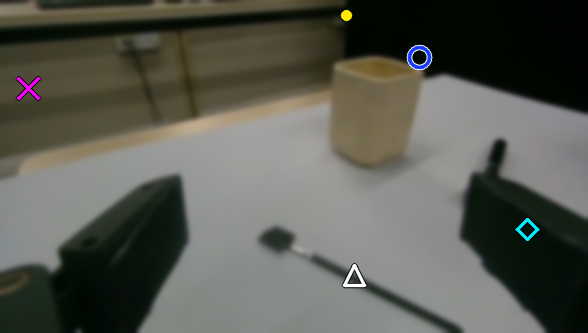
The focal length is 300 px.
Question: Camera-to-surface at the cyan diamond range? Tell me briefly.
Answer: About 2.7 inches.

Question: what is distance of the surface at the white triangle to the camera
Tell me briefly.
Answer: Around 9.0 inches.

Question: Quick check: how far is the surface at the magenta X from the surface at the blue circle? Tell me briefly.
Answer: Roughly 57.2 inches.

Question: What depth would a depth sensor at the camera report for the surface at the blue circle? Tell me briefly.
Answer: Around 42.6 inches.

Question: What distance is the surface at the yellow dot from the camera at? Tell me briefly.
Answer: 52.7 inches, roughly.

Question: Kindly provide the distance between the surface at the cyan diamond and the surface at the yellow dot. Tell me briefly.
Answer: The distance is about 57.3 inches.

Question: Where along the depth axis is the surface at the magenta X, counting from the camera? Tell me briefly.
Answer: 43.9 inches or so.

